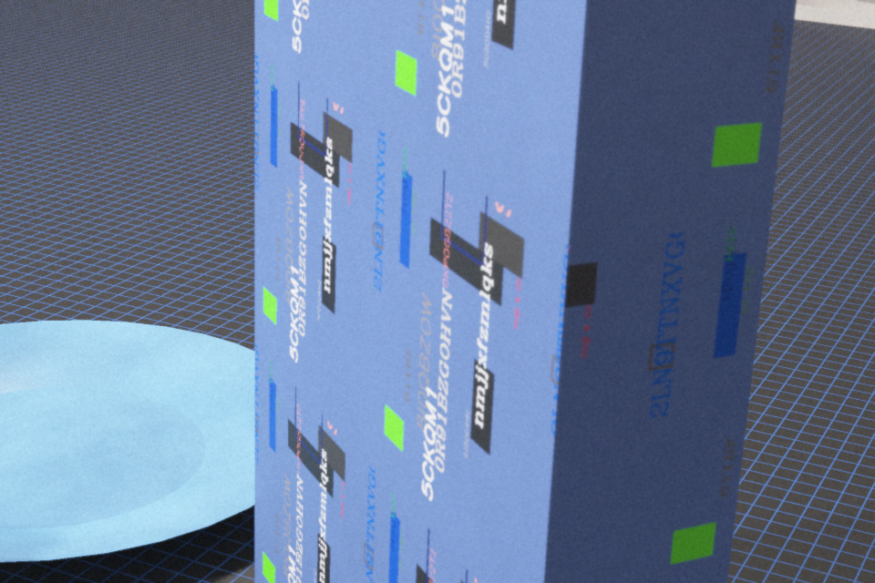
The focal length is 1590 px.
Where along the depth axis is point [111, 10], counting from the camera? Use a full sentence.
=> Point [111, 10] has a depth from the camera of 165.0 centimetres.
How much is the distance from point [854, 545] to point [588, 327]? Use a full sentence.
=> The distance from point [854, 545] to point [588, 327] is 34.1 centimetres.
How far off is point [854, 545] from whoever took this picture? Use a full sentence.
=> Point [854, 545] lies at roughly 64.8 centimetres from the camera.
